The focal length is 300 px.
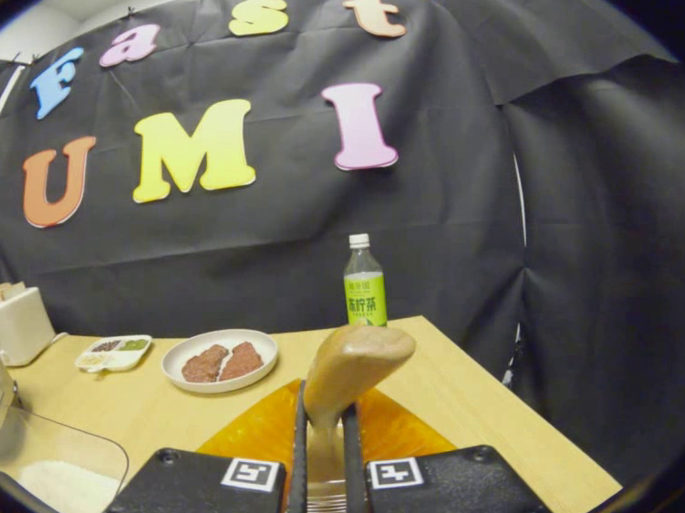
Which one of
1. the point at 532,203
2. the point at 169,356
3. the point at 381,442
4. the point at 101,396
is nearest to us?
the point at 381,442

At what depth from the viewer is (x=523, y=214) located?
0.767 m

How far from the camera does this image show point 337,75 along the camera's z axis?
70.7 cm

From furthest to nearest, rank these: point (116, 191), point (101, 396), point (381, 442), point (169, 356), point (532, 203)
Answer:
1. point (532, 203)
2. point (116, 191)
3. point (169, 356)
4. point (101, 396)
5. point (381, 442)

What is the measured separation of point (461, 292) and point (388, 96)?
662 millimetres

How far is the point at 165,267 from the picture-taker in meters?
0.666

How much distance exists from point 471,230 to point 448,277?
0.533ft

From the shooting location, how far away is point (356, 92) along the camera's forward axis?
0.706 metres

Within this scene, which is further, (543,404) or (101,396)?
(543,404)

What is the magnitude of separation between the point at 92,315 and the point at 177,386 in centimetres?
56.1

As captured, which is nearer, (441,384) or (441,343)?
(441,384)

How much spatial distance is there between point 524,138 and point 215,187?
89.8cm

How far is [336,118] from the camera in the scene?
2.329 feet

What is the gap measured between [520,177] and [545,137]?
177 mm

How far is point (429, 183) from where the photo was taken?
0.740 m

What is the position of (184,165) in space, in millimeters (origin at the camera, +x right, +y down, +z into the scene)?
(-420, -286, 672)

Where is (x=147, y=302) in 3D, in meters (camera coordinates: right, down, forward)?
(-0.528, 0.140, 0.657)

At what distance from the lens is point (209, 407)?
1.038 feet

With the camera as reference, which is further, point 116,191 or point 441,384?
point 116,191

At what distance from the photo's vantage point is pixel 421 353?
43.9 cm

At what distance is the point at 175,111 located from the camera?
2.144ft

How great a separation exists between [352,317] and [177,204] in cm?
56.6

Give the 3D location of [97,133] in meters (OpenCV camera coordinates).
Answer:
(-0.760, -0.460, 0.595)
